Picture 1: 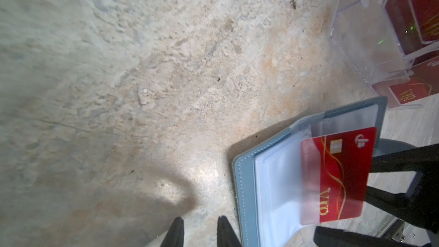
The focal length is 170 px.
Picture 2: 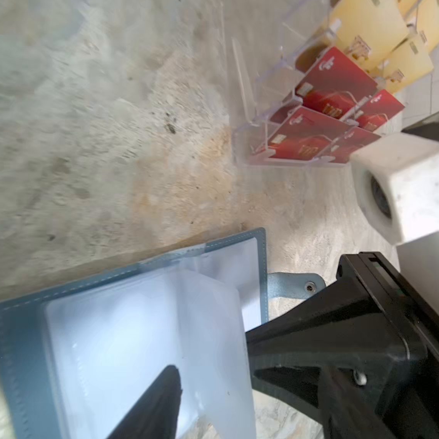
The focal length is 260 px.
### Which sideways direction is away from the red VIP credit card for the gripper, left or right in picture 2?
left

